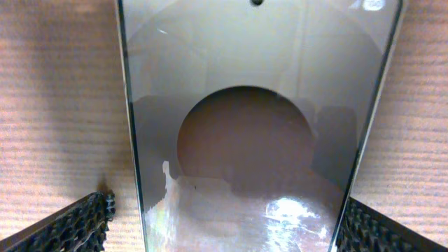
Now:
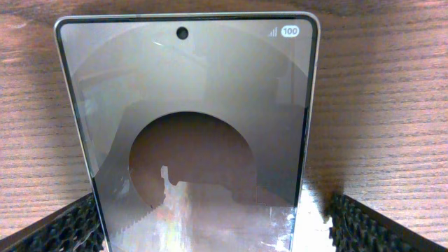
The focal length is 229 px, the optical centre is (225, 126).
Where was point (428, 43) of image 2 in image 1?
out of view
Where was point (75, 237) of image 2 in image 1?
on the gripper
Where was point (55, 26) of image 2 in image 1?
out of view
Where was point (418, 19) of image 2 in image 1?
out of view
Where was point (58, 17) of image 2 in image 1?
out of view
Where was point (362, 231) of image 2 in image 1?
on the gripper
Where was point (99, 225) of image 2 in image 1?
on the gripper
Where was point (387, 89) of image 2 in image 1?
out of view
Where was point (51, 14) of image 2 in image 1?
out of view
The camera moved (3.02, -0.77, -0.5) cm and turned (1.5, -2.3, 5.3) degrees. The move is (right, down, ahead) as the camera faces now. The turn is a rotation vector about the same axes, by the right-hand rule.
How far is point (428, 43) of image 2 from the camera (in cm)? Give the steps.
Match in image 1: out of view, so can't triangulate
Depth: about 7.3 cm
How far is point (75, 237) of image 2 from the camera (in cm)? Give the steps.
Match in image 1: it moves with the camera, so can't triangulate
Depth: about 7.8 cm
